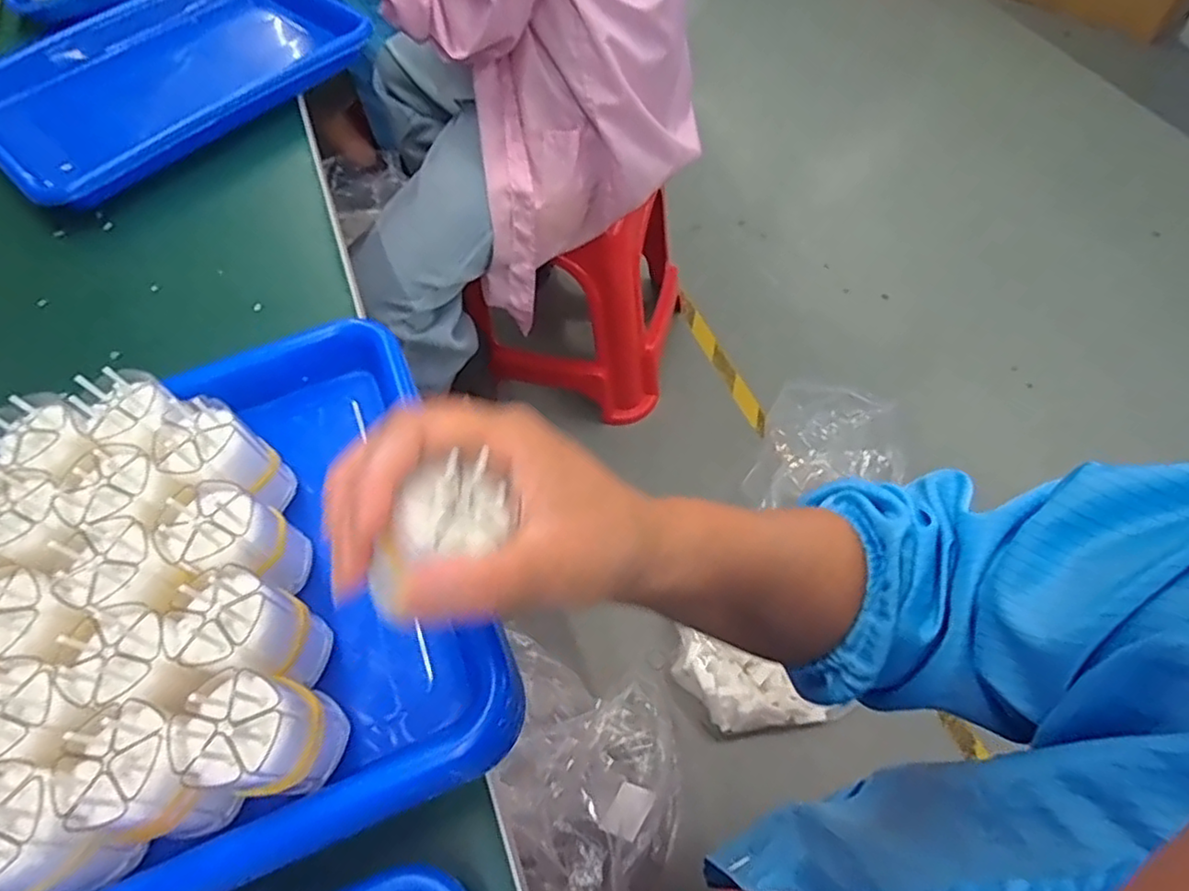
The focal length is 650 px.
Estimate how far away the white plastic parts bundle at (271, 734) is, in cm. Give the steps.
Opposite edges: (170, 731), (350, 731)
Real size ≈ 6.8 cm
Size in pixels = 350 − 170 = 180 px
Depth = focal length × real size ÷ size in pixels = 650 × 6.8 ÷ 180 = 24.6 cm
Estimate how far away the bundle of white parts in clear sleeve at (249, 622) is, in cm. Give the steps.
Opposite edges: (168, 621), (332, 646)
Real size ≈ 6.9 cm
Size in pixels = √((332 − 168)² + (646 − 621)²) = 166 px
Depth = focal length × real size ÷ size in pixels = 650 × 6.9 ÷ 166 = 27.0 cm
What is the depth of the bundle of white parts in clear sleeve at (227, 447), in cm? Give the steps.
Opposite edges: (164, 416), (297, 489)
Real size ≈ 7.3 cm
Size in pixels = √((297 − 164)² + (489 − 416)²) = 152 px
Depth = focal length × real size ÷ size in pixels = 650 × 7.3 ÷ 152 = 31.2 cm
